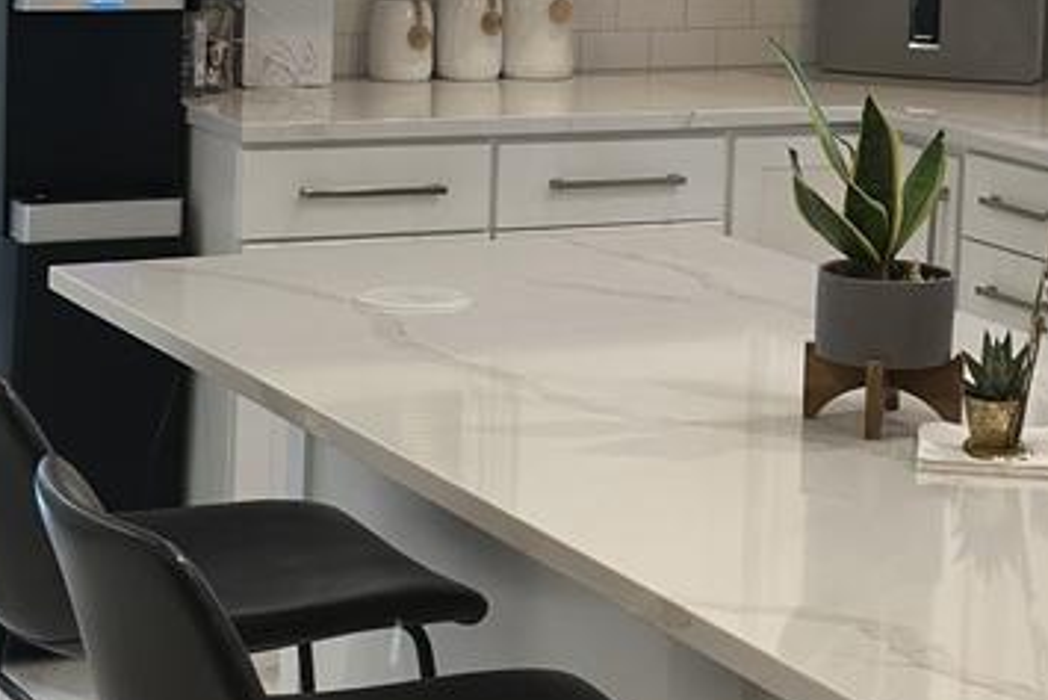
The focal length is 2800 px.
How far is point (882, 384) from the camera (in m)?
2.75
